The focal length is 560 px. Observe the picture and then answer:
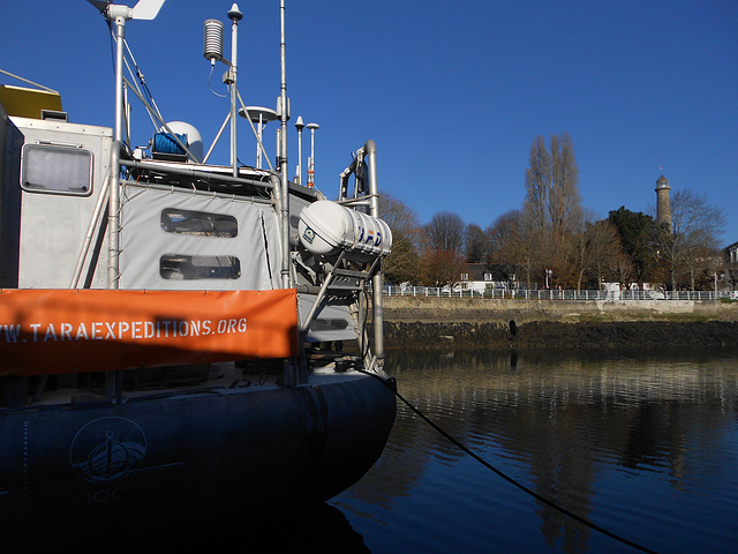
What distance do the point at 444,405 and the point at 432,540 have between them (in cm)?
1008

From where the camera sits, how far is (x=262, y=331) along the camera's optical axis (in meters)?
6.62

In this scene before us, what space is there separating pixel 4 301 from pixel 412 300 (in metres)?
37.4

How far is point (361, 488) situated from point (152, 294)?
18.0 feet

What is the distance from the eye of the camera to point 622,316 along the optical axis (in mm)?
48312

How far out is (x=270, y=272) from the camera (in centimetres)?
790

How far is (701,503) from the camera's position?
902 centimetres

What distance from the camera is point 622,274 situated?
6034 centimetres

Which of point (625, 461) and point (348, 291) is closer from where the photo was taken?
point (348, 291)

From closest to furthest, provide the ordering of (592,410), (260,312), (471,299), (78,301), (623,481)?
(78,301) < (260,312) < (623,481) < (592,410) < (471,299)

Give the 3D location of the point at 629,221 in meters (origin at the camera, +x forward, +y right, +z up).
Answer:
(65.94, 30.58, 6.58)

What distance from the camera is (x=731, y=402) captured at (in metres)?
18.3

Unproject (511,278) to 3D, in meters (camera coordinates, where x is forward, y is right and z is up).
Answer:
(65.31, 16.59, -0.20)

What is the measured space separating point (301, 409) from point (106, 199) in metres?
3.49

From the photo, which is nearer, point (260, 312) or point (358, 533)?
point (260, 312)

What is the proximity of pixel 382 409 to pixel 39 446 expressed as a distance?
4062mm

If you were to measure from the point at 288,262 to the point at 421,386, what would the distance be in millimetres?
15343

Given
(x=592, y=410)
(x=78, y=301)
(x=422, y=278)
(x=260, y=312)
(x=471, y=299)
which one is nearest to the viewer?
(x=78, y=301)

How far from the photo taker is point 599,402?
18.3 m

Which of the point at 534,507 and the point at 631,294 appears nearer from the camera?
the point at 534,507

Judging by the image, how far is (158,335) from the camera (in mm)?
5949

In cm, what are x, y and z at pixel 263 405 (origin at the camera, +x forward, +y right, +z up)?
(641, -121, -147)

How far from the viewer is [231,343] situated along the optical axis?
640 cm
